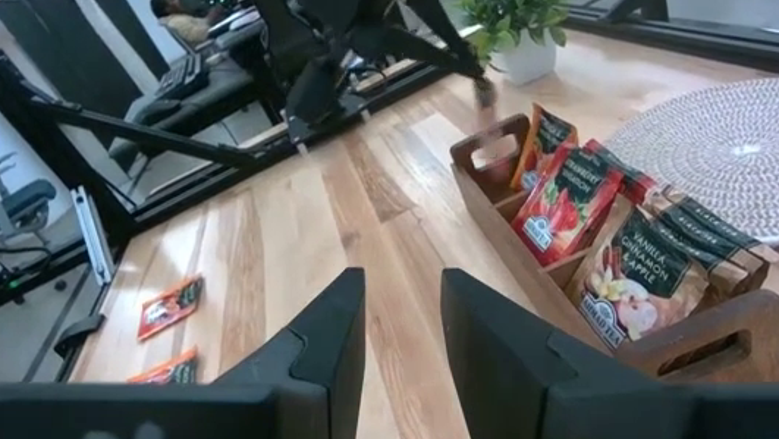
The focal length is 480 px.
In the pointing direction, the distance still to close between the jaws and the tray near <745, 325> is 6.8 centimetres.
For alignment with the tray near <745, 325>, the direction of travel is right.
